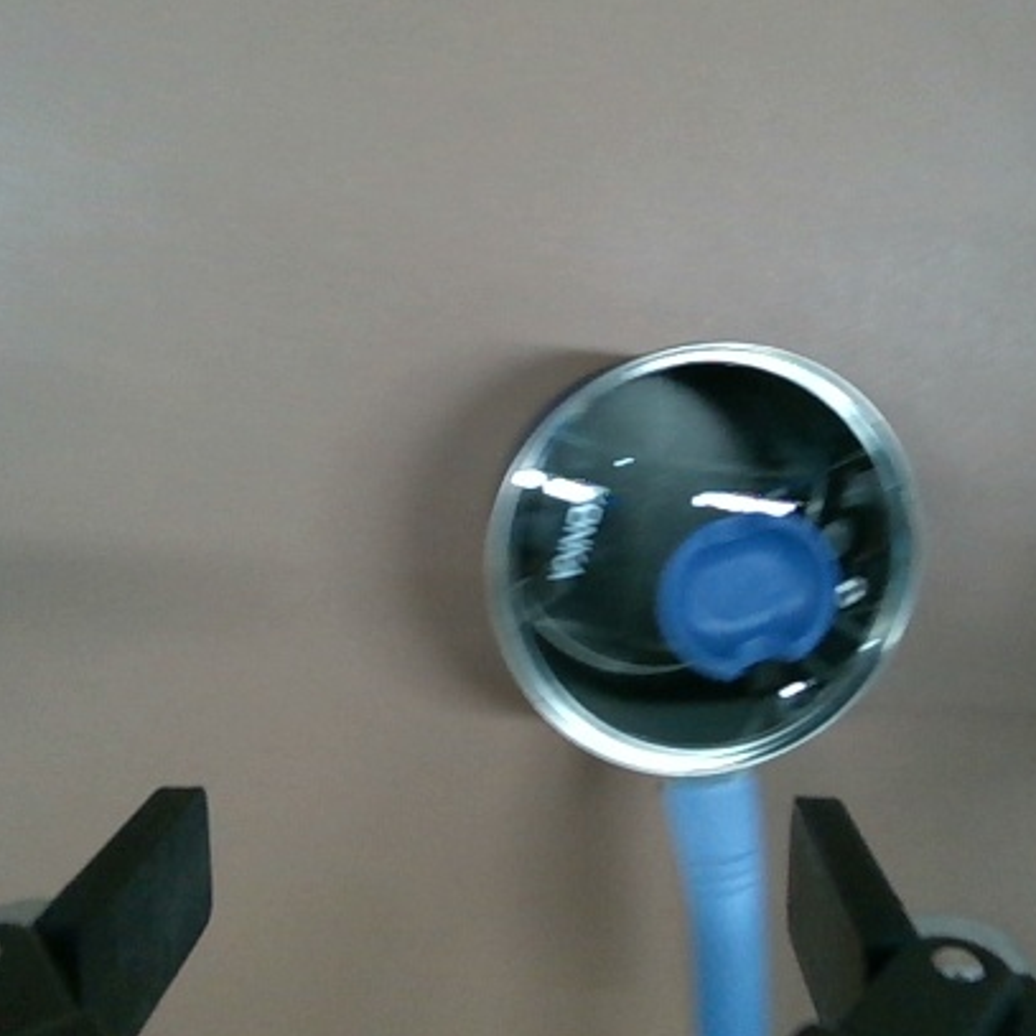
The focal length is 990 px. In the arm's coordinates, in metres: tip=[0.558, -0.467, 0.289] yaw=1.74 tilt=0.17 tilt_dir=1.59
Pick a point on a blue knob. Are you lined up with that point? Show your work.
Blue knob: pixel (742, 602)
Spot straight below the gripper: (436, 546)
Error right in the picture ≈ 0.098 m
Error up in the picture ≈ 0.000 m
Picture right, in the arm's axes = (cos(yaw), sin(yaw)) = (cos(1.74), sin(1.74)) = (-0.168, 0.986)
Picture up, in the arm's axes = (-sin(yaw), cos(yaw)) = (-0.986, -0.168)
Move = error right × picture right + error up × picture up = 0.098 × (-0.168, 0.986) + 0.000 × (-0.986, -0.168) = (-0.016, 0.097) m
Target = tip + move = (0.558, -0.467) + (-0.016, 0.097) = (0.542, -0.370) m
Distance to move = √((-0.016)² + 0.097²) = 0.098 m
Lined up (within 0.02 m)? 0.098 ≥ 0.02, so no
